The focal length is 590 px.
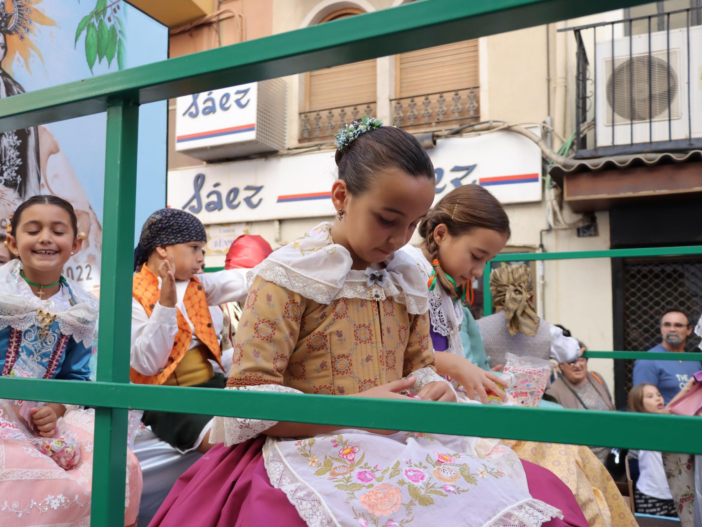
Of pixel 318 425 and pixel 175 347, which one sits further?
pixel 175 347

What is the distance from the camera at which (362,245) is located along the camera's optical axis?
1.32 metres

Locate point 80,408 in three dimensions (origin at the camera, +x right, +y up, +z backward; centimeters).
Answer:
(-94, -50, -204)

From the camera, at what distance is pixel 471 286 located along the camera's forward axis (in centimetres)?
262

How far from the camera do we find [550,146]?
717 cm

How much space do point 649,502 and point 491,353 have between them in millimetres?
1384

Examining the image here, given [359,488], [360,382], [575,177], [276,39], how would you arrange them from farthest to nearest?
[575,177] → [360,382] → [359,488] → [276,39]

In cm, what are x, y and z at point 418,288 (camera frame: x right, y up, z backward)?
(17, -6, -149)

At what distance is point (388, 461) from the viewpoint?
1.09m

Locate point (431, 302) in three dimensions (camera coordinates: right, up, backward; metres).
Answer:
(0.28, -0.14, -2.08)

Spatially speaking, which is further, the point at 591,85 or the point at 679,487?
the point at 591,85

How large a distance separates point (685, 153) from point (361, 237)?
6095 mm

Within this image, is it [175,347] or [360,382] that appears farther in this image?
[175,347]

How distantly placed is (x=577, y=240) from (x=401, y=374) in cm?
616

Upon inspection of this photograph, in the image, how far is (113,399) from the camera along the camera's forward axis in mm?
900

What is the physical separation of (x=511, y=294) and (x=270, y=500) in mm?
2550

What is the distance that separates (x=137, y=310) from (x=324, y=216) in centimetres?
593

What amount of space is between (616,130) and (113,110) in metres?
6.71

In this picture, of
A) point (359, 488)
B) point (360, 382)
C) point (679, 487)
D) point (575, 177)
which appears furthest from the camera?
point (575, 177)

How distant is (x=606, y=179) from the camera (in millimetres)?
6449

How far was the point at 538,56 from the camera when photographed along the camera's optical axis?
7.28m

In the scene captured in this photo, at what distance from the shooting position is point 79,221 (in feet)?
10.5

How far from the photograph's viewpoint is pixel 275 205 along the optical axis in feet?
28.3
